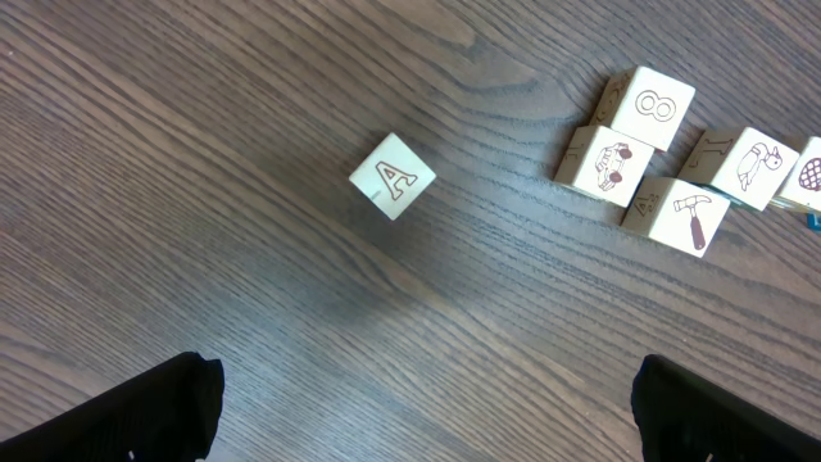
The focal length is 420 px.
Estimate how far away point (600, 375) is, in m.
0.246
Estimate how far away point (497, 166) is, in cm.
22.2
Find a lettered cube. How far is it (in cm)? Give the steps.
Pixel: (739, 162)
Opposite edges: (724, 193), (756, 130)
Size in the image = sqrt((756 - 724)^2 + (193 - 130)^2) = 71 px
Physical size ≈ 3.2 cm
Depth = focal length * physical size / size in the image = 420 * 3.2 / 71 = 18.9 cm
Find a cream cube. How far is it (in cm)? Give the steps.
Pixel: (391, 177)
Opposite edges: (370, 155), (415, 200)
Size in the image = sqrt((415 - 370)^2 + (200 - 155)^2) = 64 px
Physical size ≈ 2.9 cm
Depth = focal length * physical size / size in the image = 420 * 2.9 / 64 = 19.0 cm
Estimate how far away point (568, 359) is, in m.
0.243
